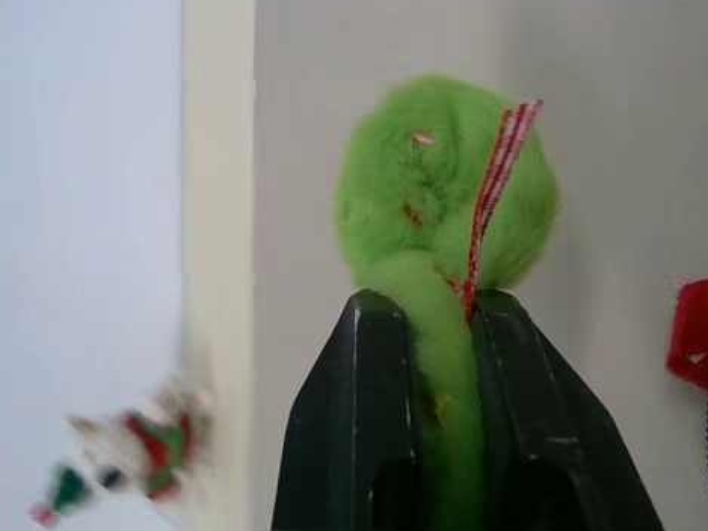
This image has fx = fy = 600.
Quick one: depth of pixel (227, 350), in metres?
0.376 metres
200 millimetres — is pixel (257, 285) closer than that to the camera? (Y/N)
N
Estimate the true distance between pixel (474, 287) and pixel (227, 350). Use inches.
12.2 inches
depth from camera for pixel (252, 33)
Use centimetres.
31.3 centimetres
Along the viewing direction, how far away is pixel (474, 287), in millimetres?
86 millimetres
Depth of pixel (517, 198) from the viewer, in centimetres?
9.2 centimetres
